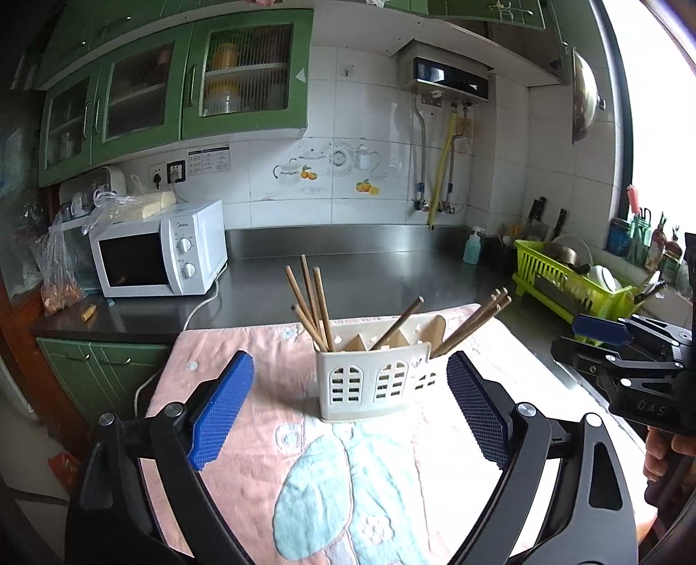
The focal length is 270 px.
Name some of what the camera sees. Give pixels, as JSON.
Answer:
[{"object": "window", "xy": [661, 109]}]

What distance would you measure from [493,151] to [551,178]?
295mm

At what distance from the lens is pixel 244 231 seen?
1.00 m

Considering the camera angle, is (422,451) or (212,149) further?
(212,149)

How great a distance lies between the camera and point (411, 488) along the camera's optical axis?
262mm

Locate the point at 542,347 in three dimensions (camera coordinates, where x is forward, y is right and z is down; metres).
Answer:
(0.542, 0.491, 0.172)

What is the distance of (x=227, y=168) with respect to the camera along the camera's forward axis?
89.5 centimetres

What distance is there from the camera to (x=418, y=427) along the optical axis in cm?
35.7

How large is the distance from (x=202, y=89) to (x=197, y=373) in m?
0.72

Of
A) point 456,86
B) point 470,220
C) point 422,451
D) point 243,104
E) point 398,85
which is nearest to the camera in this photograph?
point 422,451

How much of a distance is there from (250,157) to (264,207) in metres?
0.21

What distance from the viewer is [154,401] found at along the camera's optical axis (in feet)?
1.12

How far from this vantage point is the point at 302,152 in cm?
94.2

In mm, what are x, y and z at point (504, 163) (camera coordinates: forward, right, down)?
(958, 678, -515)

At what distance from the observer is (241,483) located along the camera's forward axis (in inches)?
9.87

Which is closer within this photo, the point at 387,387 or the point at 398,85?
the point at 387,387

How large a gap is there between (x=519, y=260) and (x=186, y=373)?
1007 mm

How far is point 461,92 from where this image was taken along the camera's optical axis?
2.538 feet
